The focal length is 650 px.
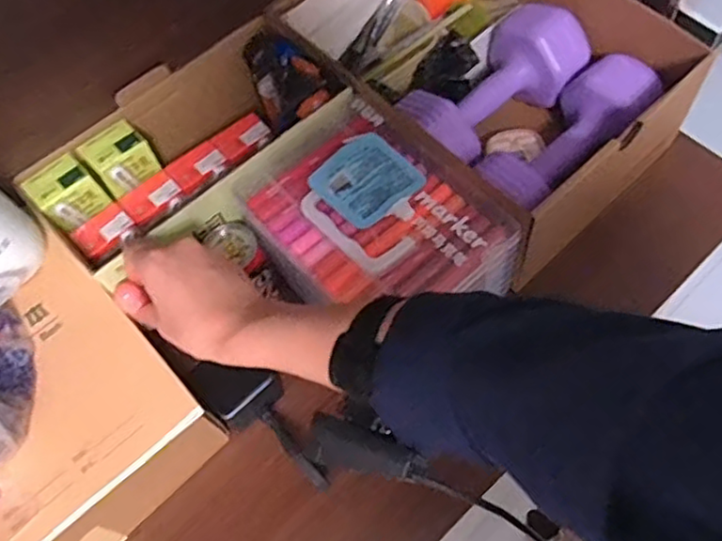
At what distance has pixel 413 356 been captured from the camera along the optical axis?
0.347m

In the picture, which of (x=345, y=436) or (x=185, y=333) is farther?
(x=185, y=333)

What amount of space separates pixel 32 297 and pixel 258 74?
1.008ft

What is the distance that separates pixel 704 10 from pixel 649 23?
1700 mm

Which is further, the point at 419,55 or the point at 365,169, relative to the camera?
the point at 419,55

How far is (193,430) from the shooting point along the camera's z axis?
1.907 feet

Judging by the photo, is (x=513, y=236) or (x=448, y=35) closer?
(x=513, y=236)

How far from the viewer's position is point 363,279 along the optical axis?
517 millimetres

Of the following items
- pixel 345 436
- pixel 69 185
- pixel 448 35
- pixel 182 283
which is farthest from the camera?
pixel 448 35

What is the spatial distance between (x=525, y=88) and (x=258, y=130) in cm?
28.1

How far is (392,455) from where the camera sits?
0.382 m

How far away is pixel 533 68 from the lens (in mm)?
661

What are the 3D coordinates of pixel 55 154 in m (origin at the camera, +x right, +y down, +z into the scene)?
(-0.267, -0.103, 0.599)

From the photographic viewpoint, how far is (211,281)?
47.4 centimetres

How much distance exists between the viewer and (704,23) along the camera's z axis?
2.017 m

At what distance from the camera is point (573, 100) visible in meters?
0.645

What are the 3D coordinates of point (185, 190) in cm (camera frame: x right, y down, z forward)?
(-16.0, -7.5, 61.7)

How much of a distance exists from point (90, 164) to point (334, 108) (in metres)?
0.219

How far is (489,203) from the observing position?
0.533 metres

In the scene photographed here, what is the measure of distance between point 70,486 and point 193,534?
0.122 metres

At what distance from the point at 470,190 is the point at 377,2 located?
29.1 centimetres

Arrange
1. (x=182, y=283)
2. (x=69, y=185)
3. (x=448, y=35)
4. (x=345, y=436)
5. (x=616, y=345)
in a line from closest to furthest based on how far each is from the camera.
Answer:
(x=616, y=345)
(x=345, y=436)
(x=182, y=283)
(x=69, y=185)
(x=448, y=35)

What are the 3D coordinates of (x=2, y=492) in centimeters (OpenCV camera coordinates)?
(-25.8, 16.1, 49.6)
